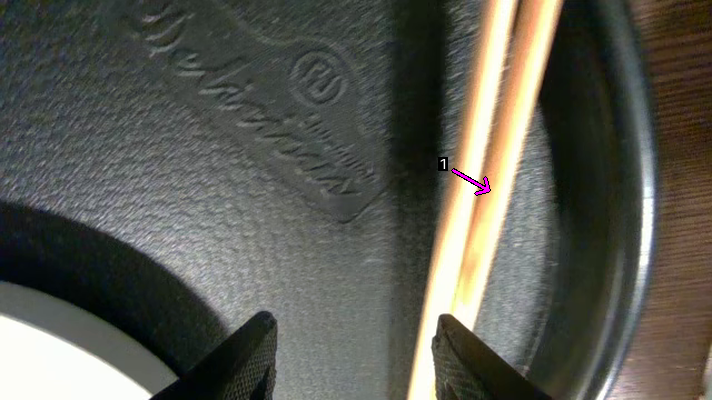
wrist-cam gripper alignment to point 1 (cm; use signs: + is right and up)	3.9, 3.1
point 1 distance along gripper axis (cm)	2.2
